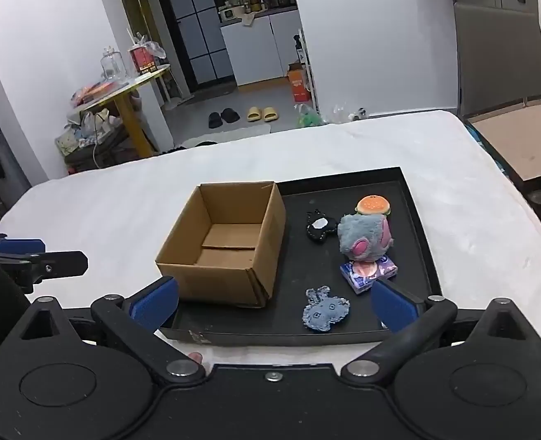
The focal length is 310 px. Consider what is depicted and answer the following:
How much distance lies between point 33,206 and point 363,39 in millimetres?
1838

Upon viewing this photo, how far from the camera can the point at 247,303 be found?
423 millimetres

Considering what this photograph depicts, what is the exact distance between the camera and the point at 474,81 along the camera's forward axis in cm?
70.5

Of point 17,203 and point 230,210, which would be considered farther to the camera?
point 17,203

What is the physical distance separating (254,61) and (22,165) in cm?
222.0

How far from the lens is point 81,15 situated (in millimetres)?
1368

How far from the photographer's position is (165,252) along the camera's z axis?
0.439 m

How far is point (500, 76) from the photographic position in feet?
2.239

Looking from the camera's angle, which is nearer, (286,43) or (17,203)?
(17,203)

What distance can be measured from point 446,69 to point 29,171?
104.03 inches

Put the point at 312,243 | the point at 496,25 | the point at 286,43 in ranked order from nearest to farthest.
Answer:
the point at 312,243 → the point at 496,25 → the point at 286,43

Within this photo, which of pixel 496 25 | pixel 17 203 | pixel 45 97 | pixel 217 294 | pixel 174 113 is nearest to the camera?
pixel 217 294

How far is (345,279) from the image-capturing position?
44.6 centimetres

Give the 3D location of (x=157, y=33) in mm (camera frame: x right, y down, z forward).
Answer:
(-1322, -2138, 2920)

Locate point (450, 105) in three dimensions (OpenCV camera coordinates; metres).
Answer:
(1.132, -0.706, 1.597)

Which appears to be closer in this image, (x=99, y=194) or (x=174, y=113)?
(x=99, y=194)

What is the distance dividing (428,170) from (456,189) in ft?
0.285

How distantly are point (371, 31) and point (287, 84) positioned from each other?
1374 millimetres

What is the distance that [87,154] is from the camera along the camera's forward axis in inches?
59.28

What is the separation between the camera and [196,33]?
2.935 meters

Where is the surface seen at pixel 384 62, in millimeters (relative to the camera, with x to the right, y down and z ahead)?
(649, -890, 1498)

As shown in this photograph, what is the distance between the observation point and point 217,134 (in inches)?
85.60

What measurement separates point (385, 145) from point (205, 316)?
1.891ft
